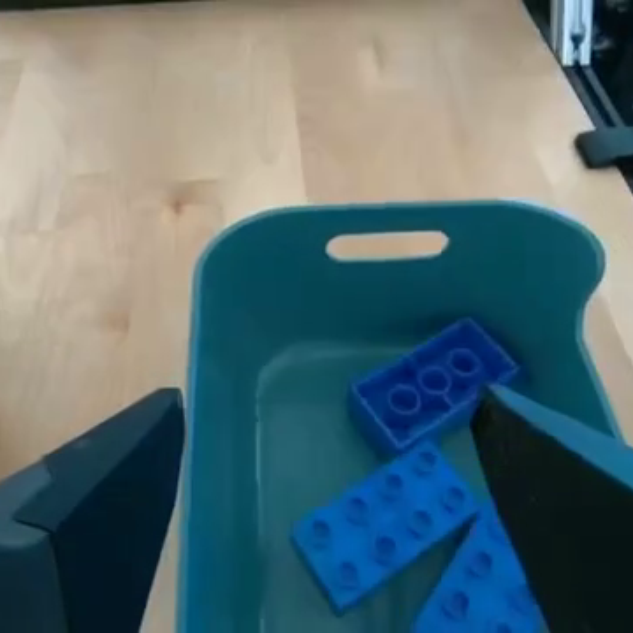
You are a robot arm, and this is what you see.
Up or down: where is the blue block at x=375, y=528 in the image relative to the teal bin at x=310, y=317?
down
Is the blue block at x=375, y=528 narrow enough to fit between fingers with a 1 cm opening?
No
